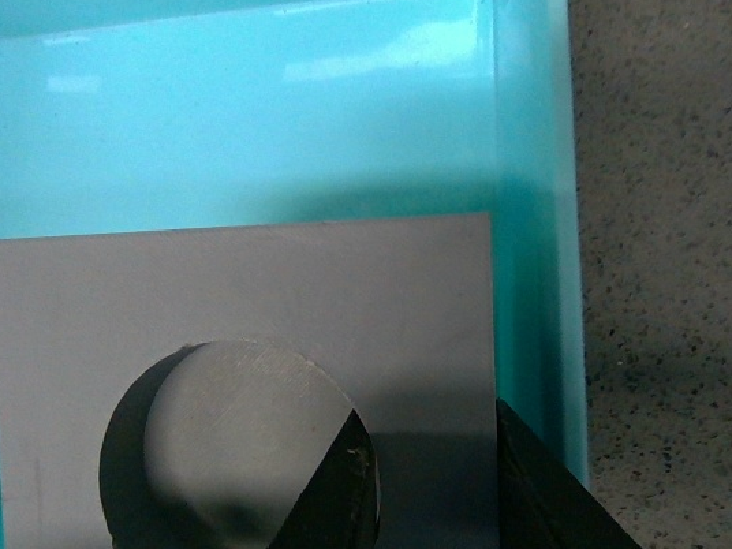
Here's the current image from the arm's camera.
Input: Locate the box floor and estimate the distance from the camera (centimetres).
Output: (x=206, y=112), 24.1 cm
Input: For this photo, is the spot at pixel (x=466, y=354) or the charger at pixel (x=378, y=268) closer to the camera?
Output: charger not found
